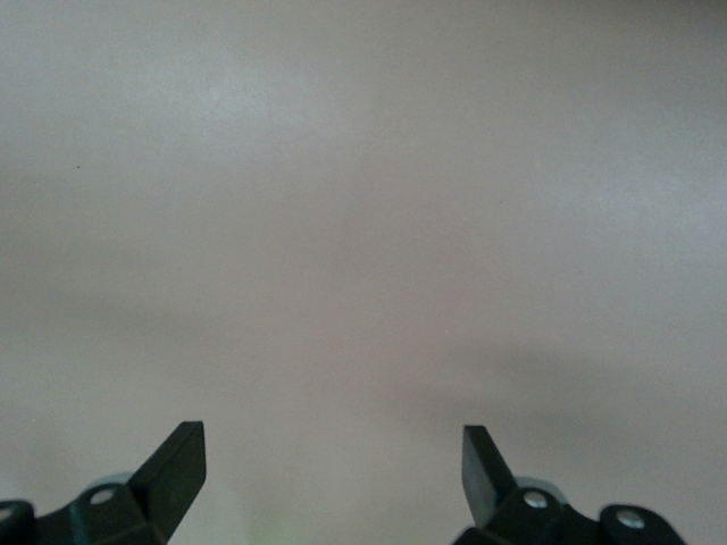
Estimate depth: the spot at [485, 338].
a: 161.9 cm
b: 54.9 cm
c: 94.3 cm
b
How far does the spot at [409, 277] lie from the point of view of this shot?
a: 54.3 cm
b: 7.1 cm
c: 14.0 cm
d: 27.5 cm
a
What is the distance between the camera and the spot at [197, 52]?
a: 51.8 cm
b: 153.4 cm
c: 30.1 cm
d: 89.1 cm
a
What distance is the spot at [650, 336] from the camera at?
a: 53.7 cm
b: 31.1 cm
a
